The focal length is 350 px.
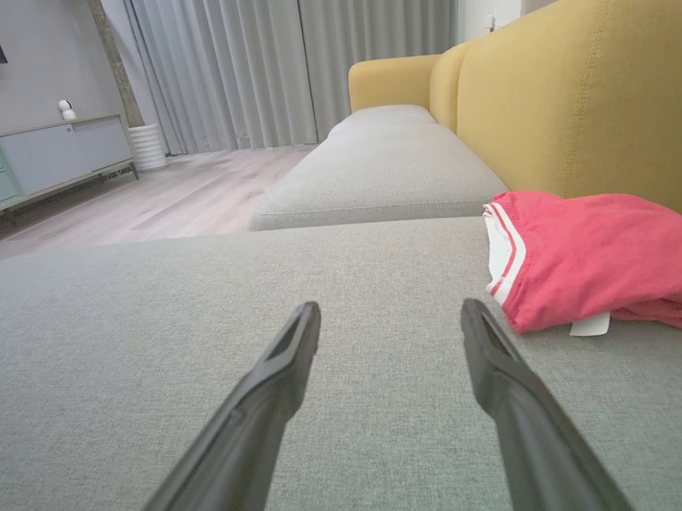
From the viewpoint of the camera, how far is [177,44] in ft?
11.894

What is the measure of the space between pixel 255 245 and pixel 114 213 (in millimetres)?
2138

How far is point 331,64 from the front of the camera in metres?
3.531

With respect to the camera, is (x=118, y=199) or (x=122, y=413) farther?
(x=118, y=199)

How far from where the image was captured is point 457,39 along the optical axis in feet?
9.865

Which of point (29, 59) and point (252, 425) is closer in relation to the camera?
point (252, 425)

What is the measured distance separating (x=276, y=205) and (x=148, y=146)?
10.196 feet

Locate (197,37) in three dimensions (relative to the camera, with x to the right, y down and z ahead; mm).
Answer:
(-1334, -2043, 3582)

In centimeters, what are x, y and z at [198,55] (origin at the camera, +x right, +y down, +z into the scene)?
(-134.7, -191.4, 365.1)

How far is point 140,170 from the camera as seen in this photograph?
3328 mm

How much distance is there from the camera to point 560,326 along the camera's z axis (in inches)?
9.24

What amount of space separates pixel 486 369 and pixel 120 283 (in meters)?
0.413

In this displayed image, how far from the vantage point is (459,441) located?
0.177 meters

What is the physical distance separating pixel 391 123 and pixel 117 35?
303.6cm

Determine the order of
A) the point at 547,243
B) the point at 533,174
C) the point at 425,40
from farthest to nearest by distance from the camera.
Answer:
the point at 425,40 → the point at 533,174 → the point at 547,243

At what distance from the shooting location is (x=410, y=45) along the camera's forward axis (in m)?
3.371

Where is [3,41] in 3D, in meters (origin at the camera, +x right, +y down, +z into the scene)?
(-2.105, -1.339, 2.413)

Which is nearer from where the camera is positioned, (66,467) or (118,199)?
(66,467)

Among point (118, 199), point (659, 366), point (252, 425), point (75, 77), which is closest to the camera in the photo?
point (252, 425)

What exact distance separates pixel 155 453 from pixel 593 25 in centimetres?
71.1

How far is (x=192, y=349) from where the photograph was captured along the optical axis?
0.273 meters

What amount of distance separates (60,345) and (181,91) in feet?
13.502

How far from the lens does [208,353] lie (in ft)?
0.872
